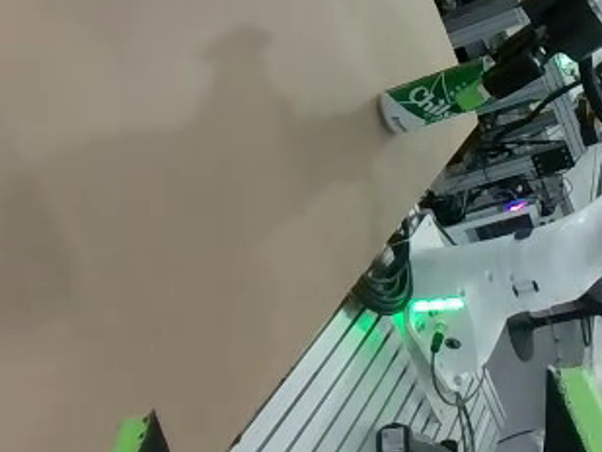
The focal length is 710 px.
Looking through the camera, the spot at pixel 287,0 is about 66 cm away.
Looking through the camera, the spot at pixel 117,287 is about 42 cm away.
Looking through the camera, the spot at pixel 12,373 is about 35 cm away.
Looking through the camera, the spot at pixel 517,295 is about 92 cm away.
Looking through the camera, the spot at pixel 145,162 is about 47 cm away.
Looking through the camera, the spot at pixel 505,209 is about 276 cm away.
